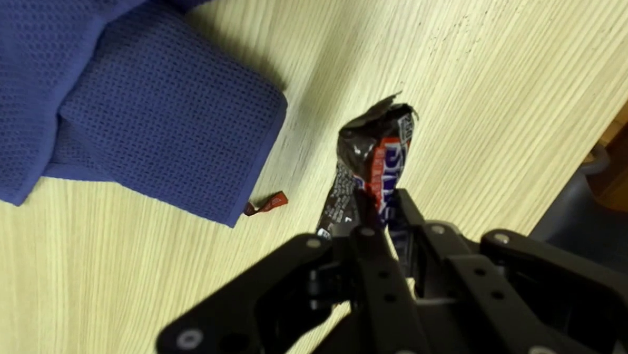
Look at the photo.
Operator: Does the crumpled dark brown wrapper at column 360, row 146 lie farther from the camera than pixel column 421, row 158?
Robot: No
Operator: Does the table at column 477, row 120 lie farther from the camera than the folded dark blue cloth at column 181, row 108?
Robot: Yes
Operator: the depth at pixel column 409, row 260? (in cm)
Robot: It's 14.0 centimeters away.
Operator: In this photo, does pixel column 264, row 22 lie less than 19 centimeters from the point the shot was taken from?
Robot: No
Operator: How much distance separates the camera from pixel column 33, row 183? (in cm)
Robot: It's 32.9 centimeters away.
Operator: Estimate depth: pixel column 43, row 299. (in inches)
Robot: Somewhere near 16.1 inches.
